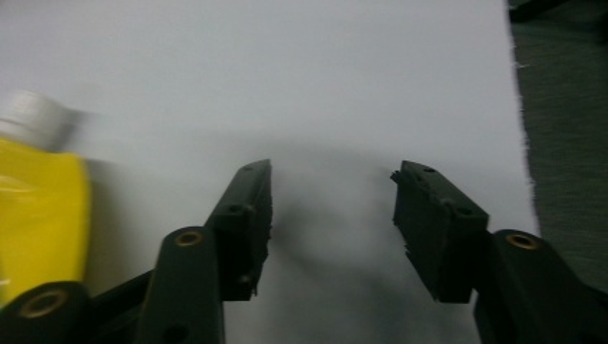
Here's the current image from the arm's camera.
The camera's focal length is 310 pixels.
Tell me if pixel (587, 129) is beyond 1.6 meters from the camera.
no
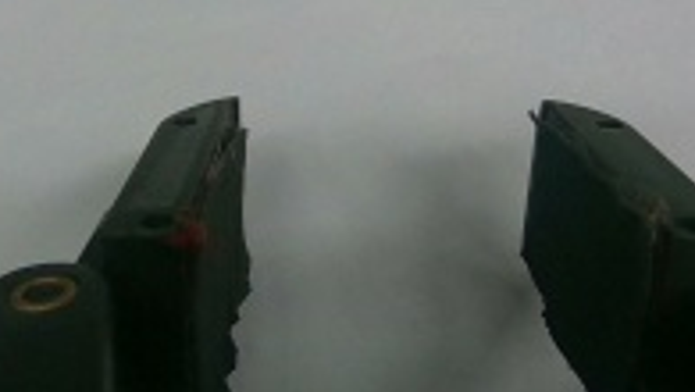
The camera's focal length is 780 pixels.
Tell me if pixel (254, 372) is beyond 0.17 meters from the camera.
no
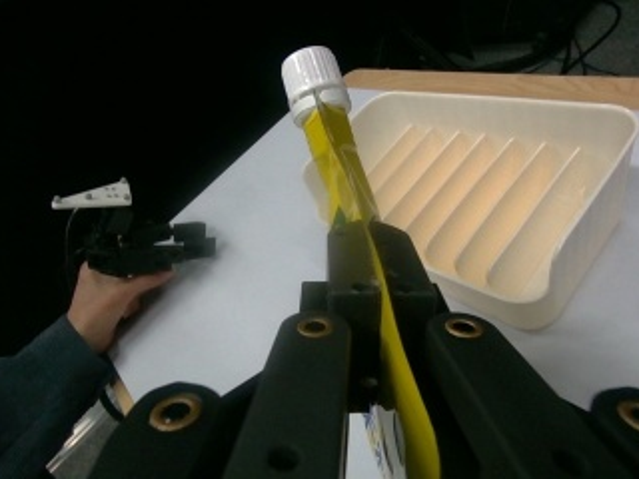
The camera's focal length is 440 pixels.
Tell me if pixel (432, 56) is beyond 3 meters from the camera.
no
